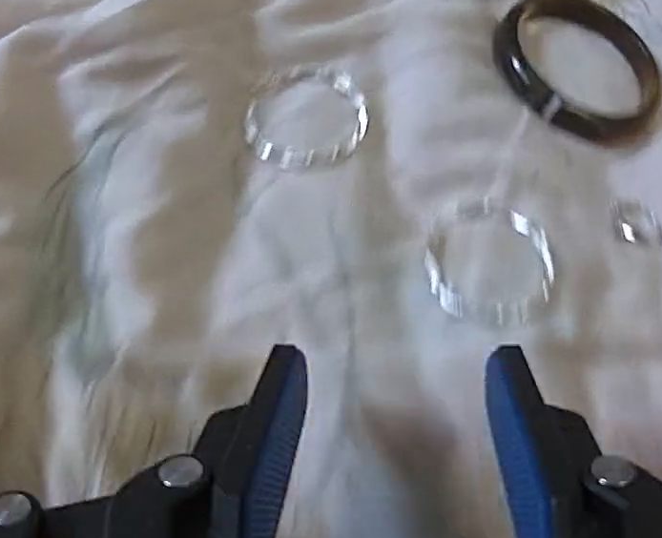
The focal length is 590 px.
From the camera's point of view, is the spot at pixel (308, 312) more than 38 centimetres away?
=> no
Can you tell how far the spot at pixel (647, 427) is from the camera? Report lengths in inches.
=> 6.0 inches
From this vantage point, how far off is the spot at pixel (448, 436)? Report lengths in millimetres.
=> 144 millimetres
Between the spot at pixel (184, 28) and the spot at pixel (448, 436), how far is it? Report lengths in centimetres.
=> 14.5 centimetres
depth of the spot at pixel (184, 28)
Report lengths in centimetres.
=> 17.3 centimetres
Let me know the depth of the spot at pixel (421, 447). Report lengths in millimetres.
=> 142 millimetres
